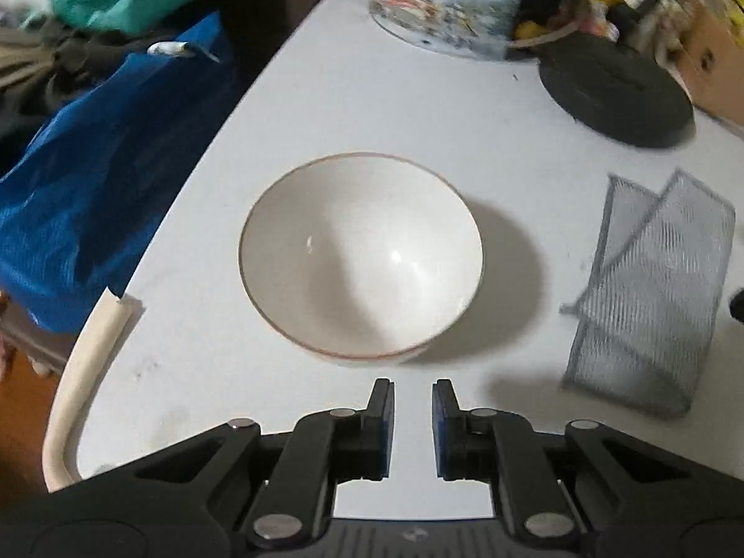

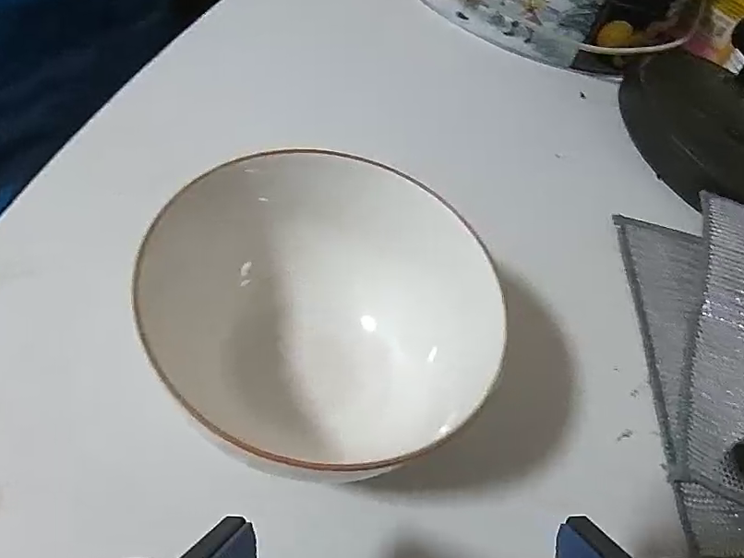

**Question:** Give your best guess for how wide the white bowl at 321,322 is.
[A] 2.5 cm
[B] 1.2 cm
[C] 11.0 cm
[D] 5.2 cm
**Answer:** C

